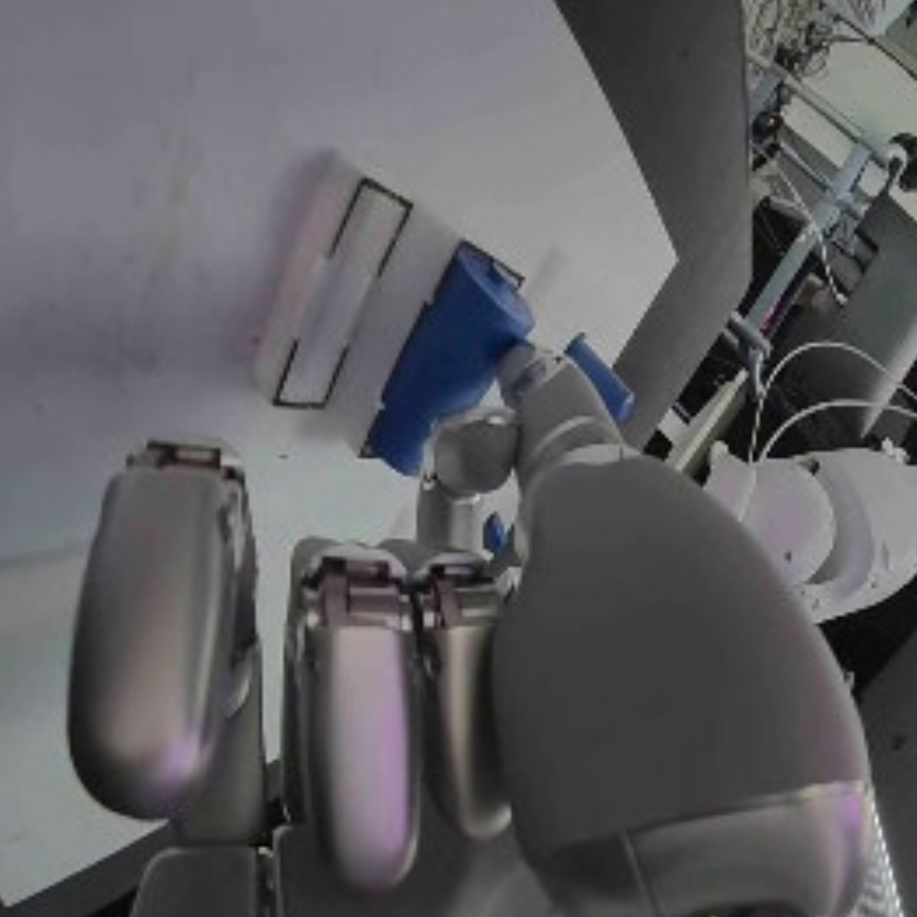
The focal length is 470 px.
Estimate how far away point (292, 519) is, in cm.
17.1
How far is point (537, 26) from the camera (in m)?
0.117
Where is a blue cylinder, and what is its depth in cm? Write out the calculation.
Location: (474, 316)
Edges: (406, 341), (484, 388)
Span in the image = √((484 - 406)² + (388 - 341)²) = 91 px
Physical span ≈ 2.6 cm
Depth = focal length · physical span / span in the image = 470 · 2.6 / 91 = 13.4 cm
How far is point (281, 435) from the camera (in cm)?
14.3
